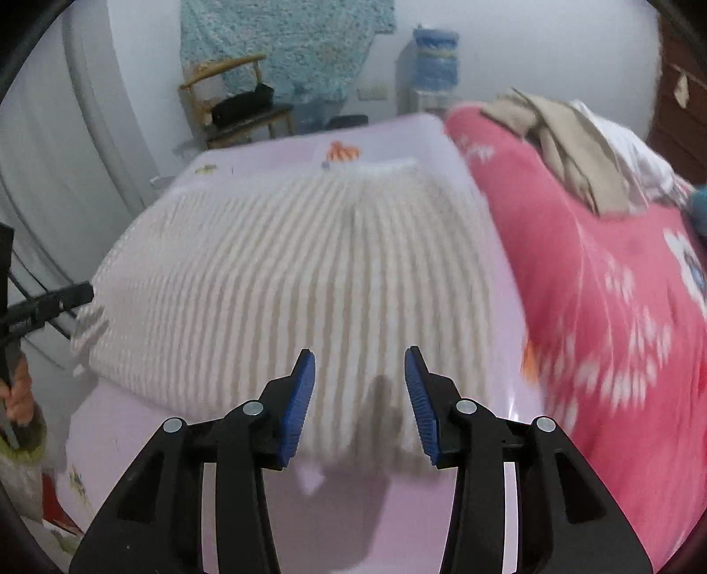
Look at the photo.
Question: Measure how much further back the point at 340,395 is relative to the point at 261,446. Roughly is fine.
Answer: 9 centimetres.

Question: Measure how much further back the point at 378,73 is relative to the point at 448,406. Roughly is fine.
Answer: 110 centimetres.

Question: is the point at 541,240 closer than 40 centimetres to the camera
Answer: Yep.

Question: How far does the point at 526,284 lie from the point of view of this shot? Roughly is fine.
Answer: 23 centimetres.

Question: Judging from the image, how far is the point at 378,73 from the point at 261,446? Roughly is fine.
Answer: 170 centimetres.

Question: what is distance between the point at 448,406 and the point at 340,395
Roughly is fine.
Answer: 9 centimetres.

